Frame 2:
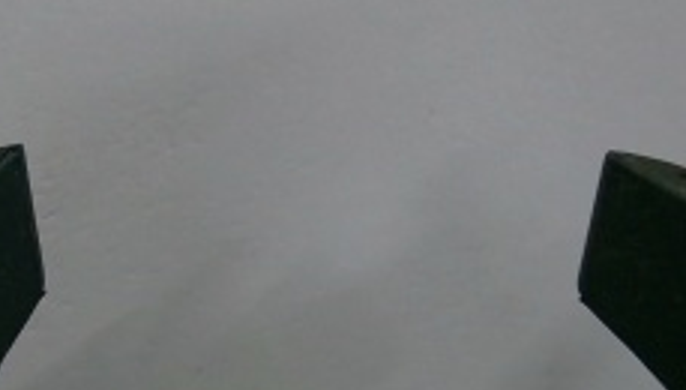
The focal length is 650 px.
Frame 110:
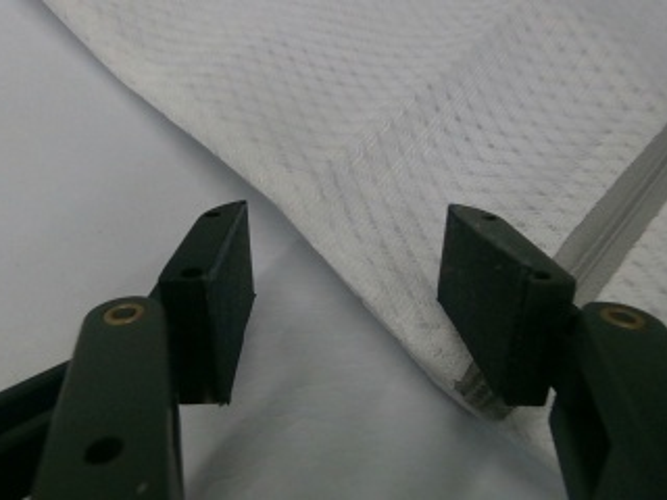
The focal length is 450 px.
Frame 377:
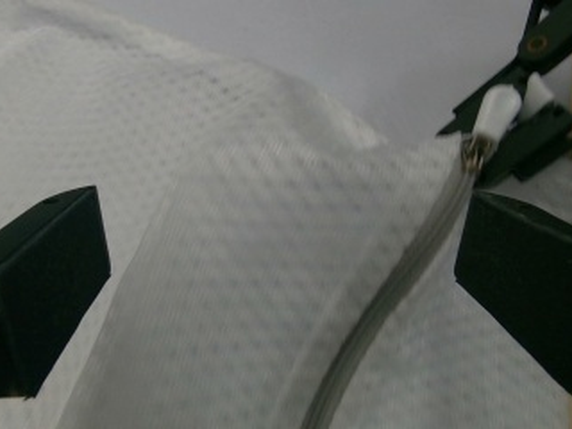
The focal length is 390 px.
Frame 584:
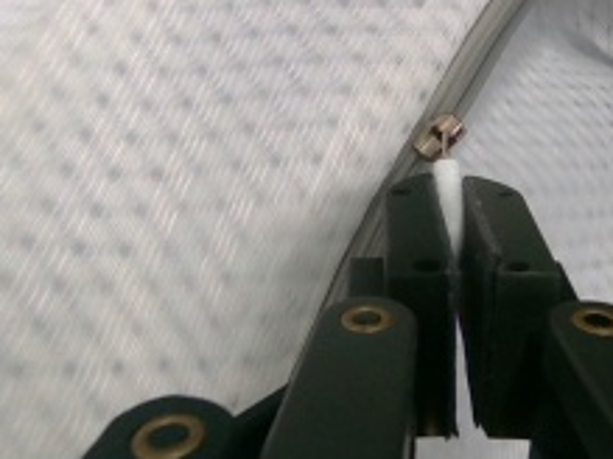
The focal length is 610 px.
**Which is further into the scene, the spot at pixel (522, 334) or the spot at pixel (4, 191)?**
The spot at pixel (4, 191)

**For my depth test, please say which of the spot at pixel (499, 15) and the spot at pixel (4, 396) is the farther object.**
The spot at pixel (499, 15)

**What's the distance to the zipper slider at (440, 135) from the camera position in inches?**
6.0 inches

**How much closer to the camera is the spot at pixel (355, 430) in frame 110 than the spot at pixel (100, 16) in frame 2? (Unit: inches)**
2.2 inches

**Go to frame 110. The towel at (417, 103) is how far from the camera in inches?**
5.9 inches

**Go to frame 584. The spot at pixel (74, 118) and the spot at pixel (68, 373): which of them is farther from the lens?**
The spot at pixel (74, 118)

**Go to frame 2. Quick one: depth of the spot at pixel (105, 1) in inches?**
6.5 inches

